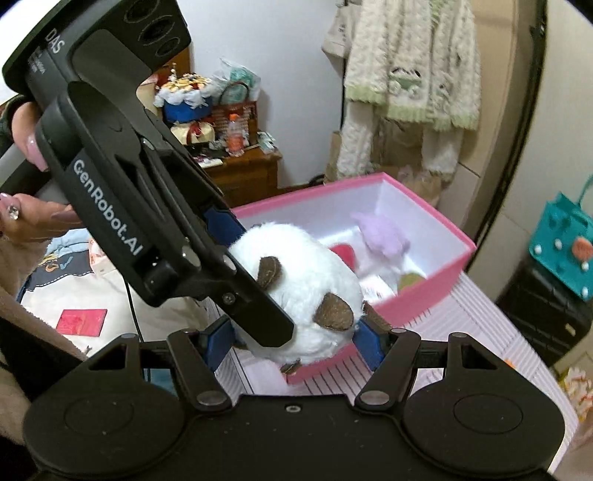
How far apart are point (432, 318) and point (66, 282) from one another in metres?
0.948

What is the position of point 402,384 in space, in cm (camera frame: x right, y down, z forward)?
(3.0, 3.5, 6.6)

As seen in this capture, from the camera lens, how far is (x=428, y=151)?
1.034m

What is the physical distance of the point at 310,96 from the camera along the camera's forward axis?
4.132 ft

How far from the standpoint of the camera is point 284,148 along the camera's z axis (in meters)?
1.425

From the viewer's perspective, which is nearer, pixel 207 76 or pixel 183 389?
pixel 183 389

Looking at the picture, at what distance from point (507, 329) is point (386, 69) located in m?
0.767

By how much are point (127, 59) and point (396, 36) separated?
0.856 m

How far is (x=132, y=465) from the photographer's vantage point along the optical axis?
1.32 inches

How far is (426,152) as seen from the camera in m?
1.041

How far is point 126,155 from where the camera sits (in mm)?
69

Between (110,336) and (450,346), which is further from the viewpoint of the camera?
(110,336)

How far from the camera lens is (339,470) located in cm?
3.8

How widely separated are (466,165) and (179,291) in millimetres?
1290

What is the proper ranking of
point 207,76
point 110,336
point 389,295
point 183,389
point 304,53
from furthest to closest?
point 304,53
point 207,76
point 110,336
point 389,295
point 183,389

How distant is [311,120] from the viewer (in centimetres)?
135.4

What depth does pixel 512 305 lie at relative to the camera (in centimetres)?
68.4

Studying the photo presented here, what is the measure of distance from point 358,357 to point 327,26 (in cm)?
144.3

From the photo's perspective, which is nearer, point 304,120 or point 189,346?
point 189,346

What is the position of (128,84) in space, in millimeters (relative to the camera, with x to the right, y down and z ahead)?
(-91, -95, 110)

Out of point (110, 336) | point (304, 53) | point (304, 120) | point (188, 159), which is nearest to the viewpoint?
point (188, 159)

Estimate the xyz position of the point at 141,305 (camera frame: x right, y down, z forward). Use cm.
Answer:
(-37.6, 12.3, 60.8)

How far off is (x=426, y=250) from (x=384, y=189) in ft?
0.408
